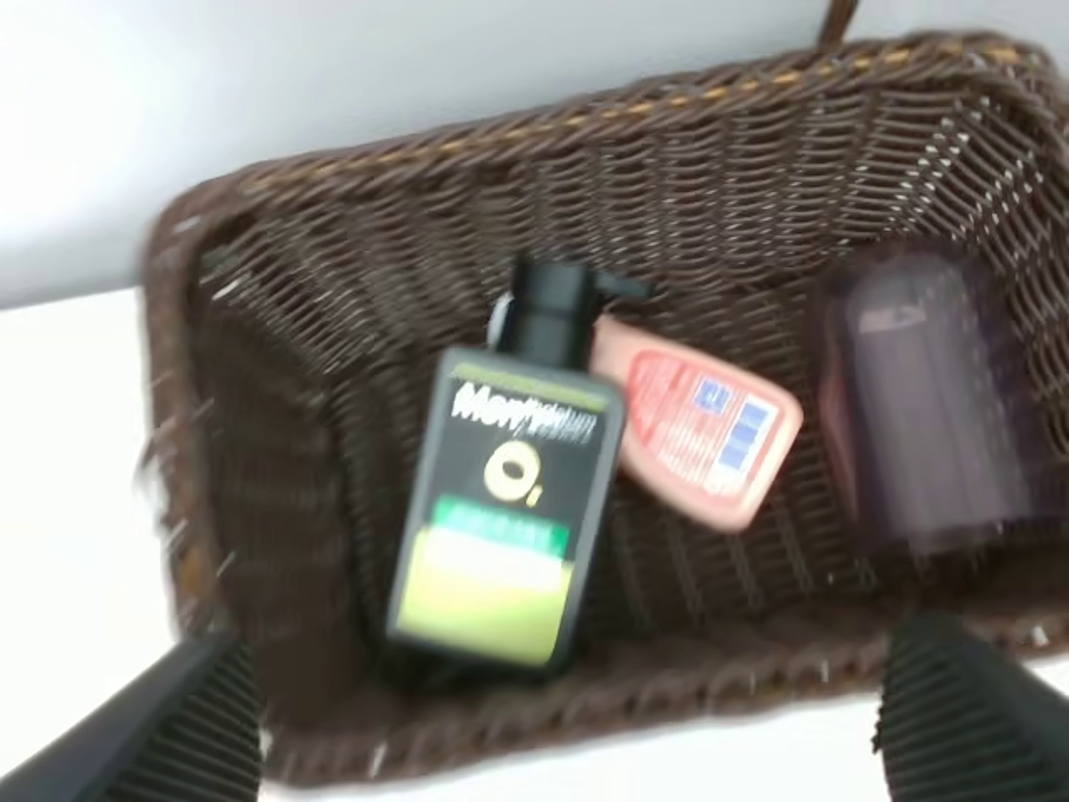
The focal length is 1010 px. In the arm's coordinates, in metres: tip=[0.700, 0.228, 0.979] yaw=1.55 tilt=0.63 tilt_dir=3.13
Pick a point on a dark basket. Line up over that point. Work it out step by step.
Dark basket: at (313, 279)
Going straight down, the gripper lands at: (559, 648)
Gap right in the picture ≈ -0.085 m
Gap up in the picture ≈ 0.127 m
Picture right, in the arm's axes = (cos(yaw), sin(yaw)) = (cos(1.55), sin(1.55)) = (0.021, 1.000)
Picture up, in the arm's axes = (-sin(yaw), cos(yaw)) = (-1.000, 0.021)
Move = gap right × picture right + gap up × picture up = -0.085 × (0.021, 1.000) + 0.127 × (-1.000, 0.021) = (-0.129, -0.082) m
New position = tip + move = (0.700, 0.228) + (-0.129, -0.082) = (0.571, 0.146) m
Distance to move = √((-0.129)² + (-0.082)²) = 0.153 m
Already lined up (within 0.02 m)? 0.153 ≥ 0.02, so no
